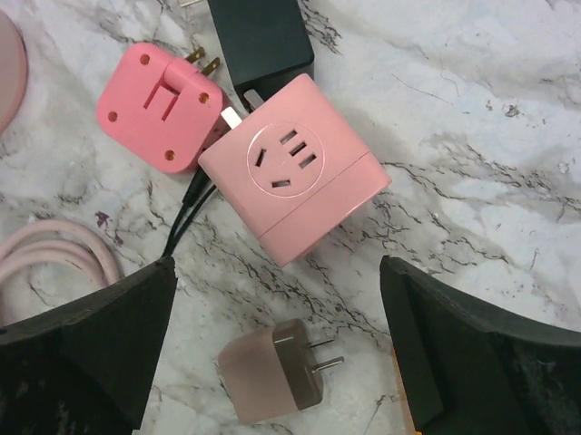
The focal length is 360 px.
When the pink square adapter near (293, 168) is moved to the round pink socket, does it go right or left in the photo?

left

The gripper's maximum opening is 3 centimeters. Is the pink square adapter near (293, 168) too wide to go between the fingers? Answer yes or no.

yes

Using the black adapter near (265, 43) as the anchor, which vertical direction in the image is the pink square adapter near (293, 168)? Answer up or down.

down

